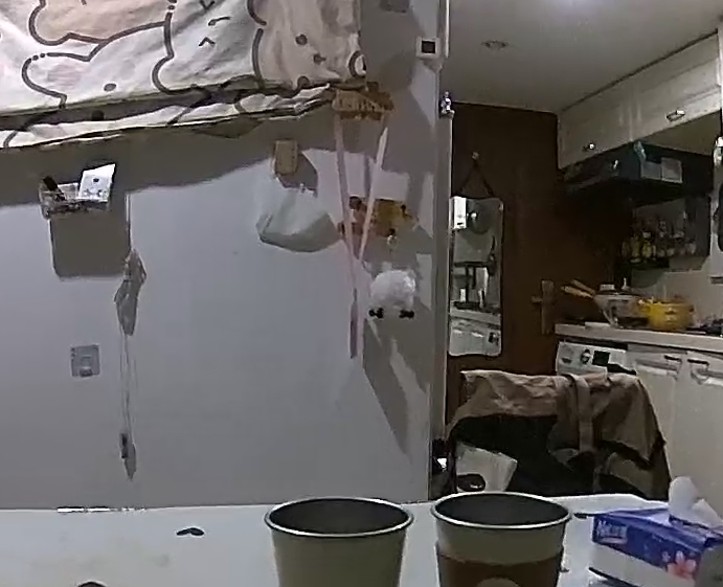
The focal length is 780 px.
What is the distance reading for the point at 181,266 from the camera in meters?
1.40

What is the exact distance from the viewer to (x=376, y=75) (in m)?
1.43

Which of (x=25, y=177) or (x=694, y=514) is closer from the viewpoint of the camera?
(x=694, y=514)

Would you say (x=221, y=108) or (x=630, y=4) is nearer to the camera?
(x=221, y=108)

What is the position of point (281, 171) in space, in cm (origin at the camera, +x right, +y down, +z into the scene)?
(-14.6, -22.8, 142.0)

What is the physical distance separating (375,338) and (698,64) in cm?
174.2

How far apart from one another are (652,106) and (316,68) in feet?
6.09

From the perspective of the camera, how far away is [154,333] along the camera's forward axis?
1389 mm

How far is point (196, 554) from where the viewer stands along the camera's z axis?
0.65 metres

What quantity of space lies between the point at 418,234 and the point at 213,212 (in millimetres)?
375

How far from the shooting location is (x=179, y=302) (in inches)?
54.97

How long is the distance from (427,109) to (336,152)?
193 millimetres

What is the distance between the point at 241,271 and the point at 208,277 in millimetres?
60

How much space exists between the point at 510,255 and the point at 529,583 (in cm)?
331.1

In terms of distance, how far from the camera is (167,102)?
4.479 feet

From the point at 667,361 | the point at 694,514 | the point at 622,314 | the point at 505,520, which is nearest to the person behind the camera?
the point at 505,520

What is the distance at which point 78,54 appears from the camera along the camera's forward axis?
4.419ft

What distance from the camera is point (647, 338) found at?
2681 millimetres

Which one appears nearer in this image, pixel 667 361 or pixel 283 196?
pixel 283 196

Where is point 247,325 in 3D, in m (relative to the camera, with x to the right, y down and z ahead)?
(-0.207, 0.056, 1.411)

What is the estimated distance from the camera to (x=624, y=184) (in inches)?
124.22

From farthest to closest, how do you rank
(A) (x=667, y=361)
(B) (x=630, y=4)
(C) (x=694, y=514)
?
1. (A) (x=667, y=361)
2. (B) (x=630, y=4)
3. (C) (x=694, y=514)

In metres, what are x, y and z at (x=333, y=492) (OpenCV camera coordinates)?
(-0.054, 0.368, 1.416)
